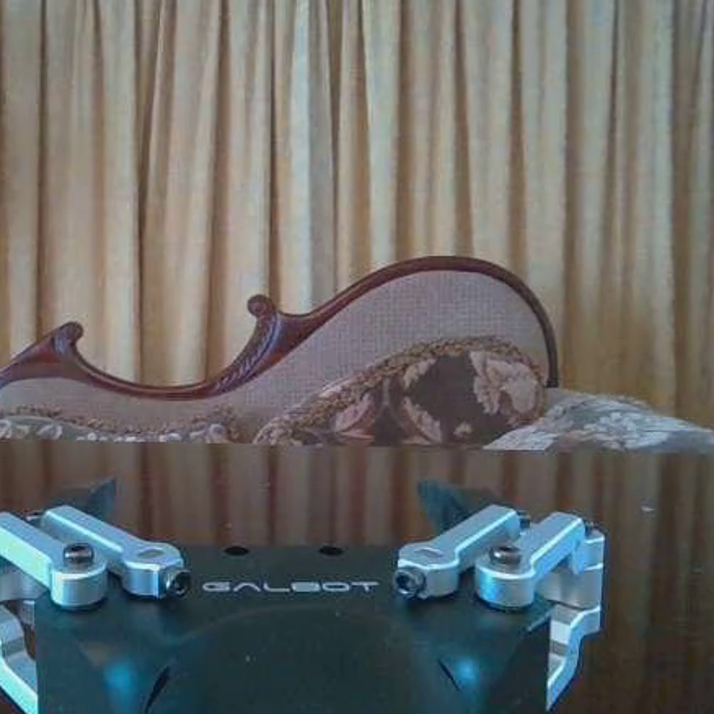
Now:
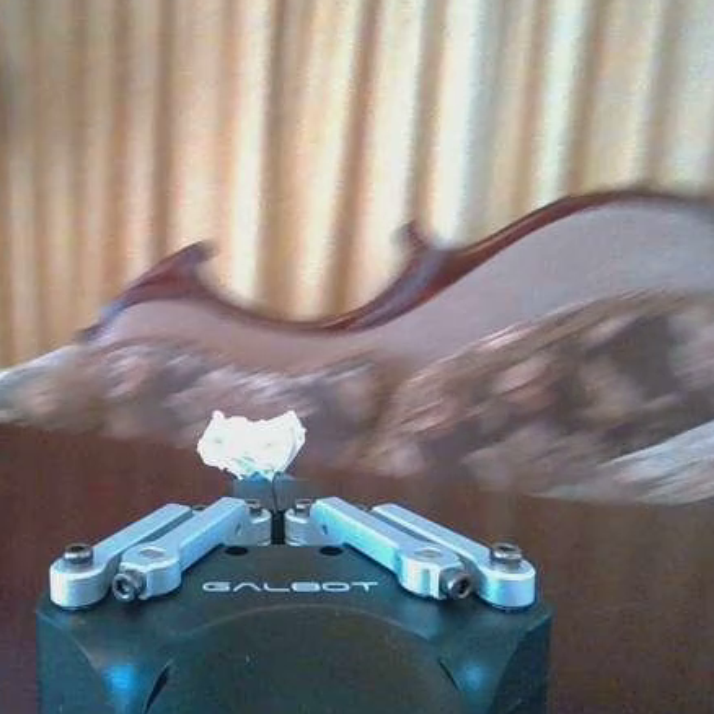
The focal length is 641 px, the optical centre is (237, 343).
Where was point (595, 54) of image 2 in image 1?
[406, 156]
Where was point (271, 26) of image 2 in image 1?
[136, 136]
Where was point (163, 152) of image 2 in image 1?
[43, 246]
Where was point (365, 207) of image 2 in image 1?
[229, 288]
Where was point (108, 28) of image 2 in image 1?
out of view
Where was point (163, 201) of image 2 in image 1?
[44, 291]
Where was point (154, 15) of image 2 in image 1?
[30, 127]
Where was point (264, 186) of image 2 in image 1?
[137, 273]
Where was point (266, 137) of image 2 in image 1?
[137, 230]
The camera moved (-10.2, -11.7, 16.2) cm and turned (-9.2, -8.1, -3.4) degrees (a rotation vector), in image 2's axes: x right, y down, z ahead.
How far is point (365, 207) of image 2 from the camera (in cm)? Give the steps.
Same point in image 1: (229, 288)
Lens distortion: small
With the camera's turn undone = (229, 288) rotated by (9.2, 8.1, 3.4) degrees = (328, 183)
Disparity in x = 328 − 365 = -37 px
Pixels from centre = 328 − 237 = 91 px
Depth = (focal length × move right − pixels from centre × move ahead) / disparity = (641 × (-10.2) − 91 × 16.2) / (-37) = (-6538.2 − 1474.2) / (-37) = -8012.4 / (-37) = 216.6 cm
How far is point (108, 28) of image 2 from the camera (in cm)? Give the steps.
Same point in image 1: out of view, so can't triangulate
Depth ≈ 219.9 cm
